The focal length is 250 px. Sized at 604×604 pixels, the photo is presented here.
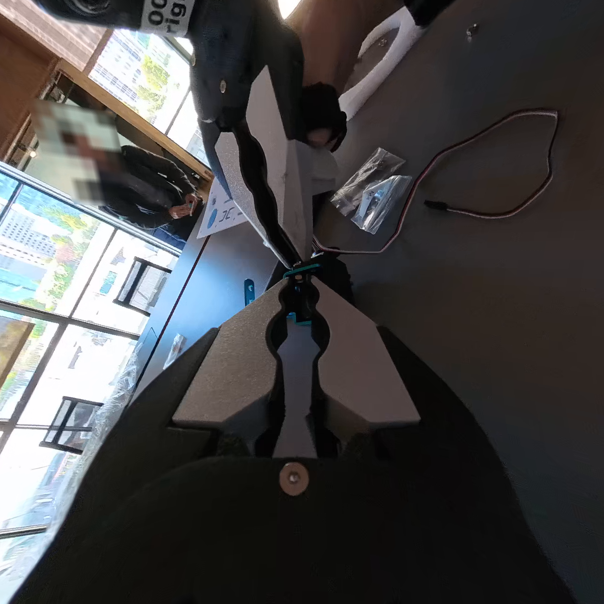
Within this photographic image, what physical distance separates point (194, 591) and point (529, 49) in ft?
0.942

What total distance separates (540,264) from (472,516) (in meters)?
0.121

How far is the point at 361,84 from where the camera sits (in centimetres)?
27.3

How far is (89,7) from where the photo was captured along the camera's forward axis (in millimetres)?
117

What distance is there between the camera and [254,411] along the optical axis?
68 mm

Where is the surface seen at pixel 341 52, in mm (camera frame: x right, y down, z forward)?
(26, -162, 165)

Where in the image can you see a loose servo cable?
[501, 216]

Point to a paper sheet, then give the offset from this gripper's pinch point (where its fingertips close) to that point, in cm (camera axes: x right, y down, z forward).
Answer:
(217, 215), offset (-17.5, -16.5, 37.5)

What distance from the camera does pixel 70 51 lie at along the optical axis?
2.349m

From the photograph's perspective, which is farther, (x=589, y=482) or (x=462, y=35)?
(x=462, y=35)

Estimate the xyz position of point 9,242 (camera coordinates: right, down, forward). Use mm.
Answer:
(-2826, -577, 2452)

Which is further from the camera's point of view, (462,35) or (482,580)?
(462,35)

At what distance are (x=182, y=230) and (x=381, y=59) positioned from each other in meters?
1.881

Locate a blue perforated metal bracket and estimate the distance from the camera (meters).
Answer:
(304, 269), 0.147 meters

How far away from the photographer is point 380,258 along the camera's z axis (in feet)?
0.607

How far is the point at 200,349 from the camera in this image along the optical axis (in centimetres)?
8.6

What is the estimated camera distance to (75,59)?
2.382 meters

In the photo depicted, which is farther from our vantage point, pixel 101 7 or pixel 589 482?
pixel 101 7

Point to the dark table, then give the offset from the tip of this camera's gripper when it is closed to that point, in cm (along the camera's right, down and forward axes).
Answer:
(490, 359), offset (8.8, 4.1, -3.6)

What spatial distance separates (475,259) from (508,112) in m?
0.100

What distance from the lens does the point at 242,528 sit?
44 mm
